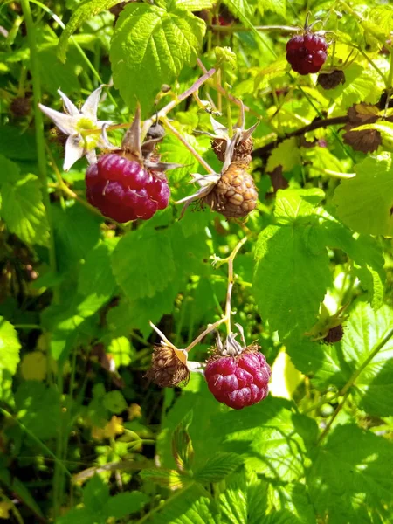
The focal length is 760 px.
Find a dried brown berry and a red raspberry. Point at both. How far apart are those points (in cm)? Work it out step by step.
Dried brown berry: pixel (233, 192), depth ≈ 16.6 cm
Red raspberry: pixel (125, 189), depth ≈ 15.4 cm
Offset across the image ≈ 2.2 cm
Depth offset = 16.6 − 15.4 = 1.2 cm
Total distance = √(offset across the image² + depth offset²) = √(2.2² + 1.2²) = 2.5 cm
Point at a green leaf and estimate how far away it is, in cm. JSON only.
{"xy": [291, 265], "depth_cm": 20.5}
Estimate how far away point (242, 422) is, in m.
0.233
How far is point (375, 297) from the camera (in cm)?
21.1
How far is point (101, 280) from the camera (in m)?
0.241
